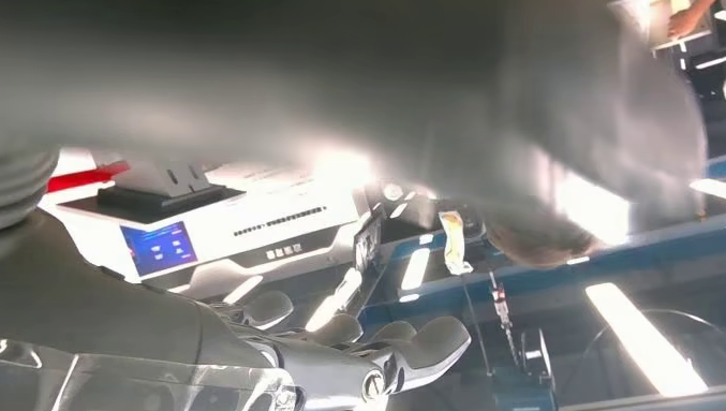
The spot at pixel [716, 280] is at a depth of 10.6 feet.
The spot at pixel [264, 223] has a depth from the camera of 19.3 feet.
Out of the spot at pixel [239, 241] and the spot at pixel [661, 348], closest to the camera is the spot at pixel [661, 348].
